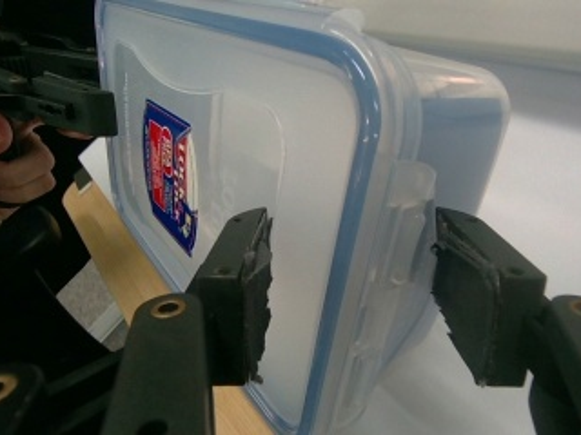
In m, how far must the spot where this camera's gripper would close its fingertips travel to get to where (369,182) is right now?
0.037

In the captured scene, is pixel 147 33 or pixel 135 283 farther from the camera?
pixel 135 283

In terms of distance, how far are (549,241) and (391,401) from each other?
10.6cm

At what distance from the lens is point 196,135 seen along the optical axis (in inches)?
6.48

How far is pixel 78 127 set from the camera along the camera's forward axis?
205 mm

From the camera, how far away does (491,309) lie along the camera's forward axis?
68 millimetres

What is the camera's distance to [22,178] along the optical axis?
27.1cm

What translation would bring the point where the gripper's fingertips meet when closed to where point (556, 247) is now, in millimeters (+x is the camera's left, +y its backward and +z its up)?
(-108, -64, -8)

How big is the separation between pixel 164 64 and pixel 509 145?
7.37 inches

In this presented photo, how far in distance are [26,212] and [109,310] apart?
1127 millimetres

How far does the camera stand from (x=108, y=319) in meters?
1.387

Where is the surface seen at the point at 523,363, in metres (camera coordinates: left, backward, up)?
(-0.042, -0.068, -0.026)

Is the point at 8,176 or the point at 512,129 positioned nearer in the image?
the point at 512,129

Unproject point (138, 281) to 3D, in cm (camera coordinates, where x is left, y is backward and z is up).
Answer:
(12.3, -33.1, -5.3)

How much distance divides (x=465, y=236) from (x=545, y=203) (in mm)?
141

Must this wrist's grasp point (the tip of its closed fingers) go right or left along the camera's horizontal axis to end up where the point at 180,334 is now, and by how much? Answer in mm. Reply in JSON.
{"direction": "left", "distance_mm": 32}

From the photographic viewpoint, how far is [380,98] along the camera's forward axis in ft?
0.240

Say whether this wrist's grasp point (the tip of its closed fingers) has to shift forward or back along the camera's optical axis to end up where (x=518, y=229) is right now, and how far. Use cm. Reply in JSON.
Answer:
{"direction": "forward", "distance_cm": 7.8}

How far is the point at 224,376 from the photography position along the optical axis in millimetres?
73

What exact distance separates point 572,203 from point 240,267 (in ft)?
0.605

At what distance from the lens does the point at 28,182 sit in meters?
0.276

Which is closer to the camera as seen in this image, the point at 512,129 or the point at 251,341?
the point at 251,341

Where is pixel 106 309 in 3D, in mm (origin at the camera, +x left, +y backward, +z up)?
(644, -1428, -322)

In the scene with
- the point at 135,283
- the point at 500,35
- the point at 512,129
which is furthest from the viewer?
the point at 135,283

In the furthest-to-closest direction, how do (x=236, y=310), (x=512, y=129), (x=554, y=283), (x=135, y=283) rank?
1. (x=135, y=283)
2. (x=512, y=129)
3. (x=554, y=283)
4. (x=236, y=310)

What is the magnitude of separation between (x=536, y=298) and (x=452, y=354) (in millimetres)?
122

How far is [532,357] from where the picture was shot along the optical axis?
0.211ft
